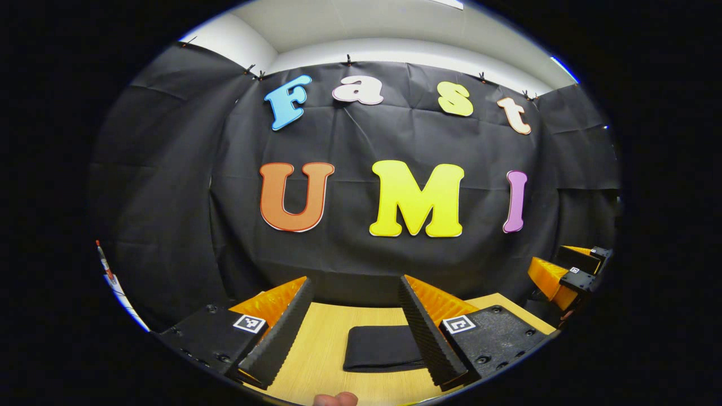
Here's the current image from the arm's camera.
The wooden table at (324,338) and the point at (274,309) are 48.8 centimetres apart.
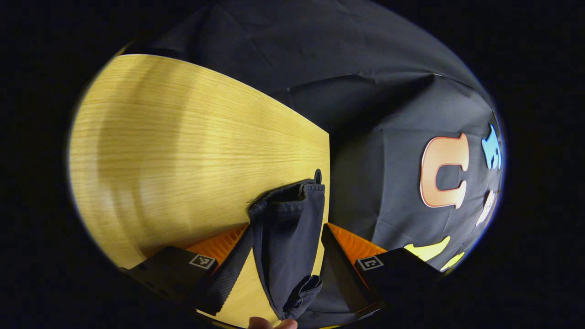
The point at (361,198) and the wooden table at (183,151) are 49.4 centimetres apart.
